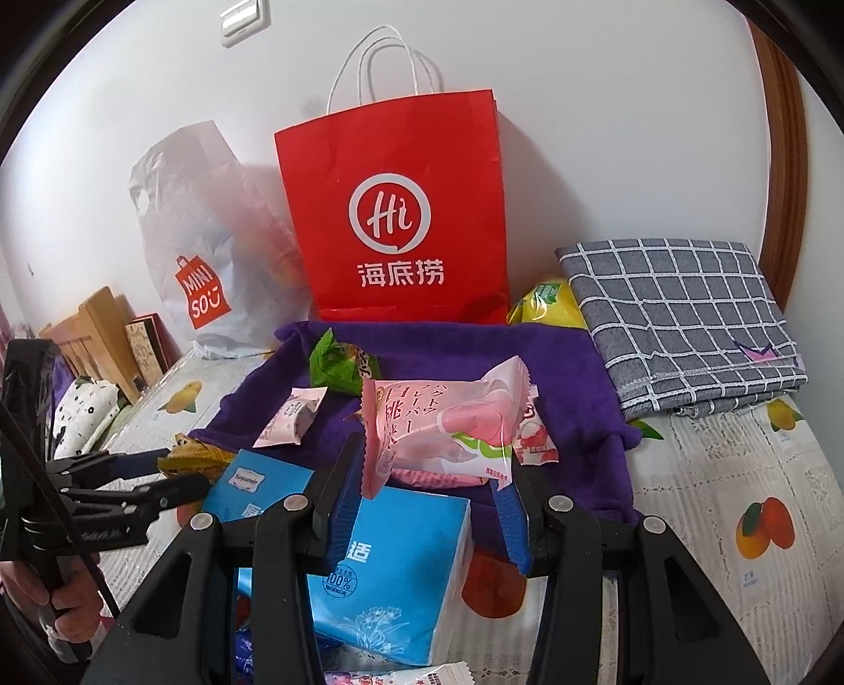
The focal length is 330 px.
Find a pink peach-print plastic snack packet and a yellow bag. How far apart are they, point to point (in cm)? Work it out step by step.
Pink peach-print plastic snack packet: at (435, 427), depth ≈ 10.1 cm
Yellow bag: at (552, 305), depth ≈ 33.2 cm
Offset across the image ≈ 15.3 cm
Depth offset = 33.2 − 10.1 = 23.1 cm
Distance = √(offset across the image² + depth offset²) = √(15.3² + 23.1²) = 27.7 cm
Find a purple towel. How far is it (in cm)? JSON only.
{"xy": [578, 400], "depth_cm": 24.6}
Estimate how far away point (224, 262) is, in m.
0.316
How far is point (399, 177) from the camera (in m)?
0.272
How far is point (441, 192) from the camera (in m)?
0.275
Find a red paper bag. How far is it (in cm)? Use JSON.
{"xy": [394, 186], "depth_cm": 27.8}
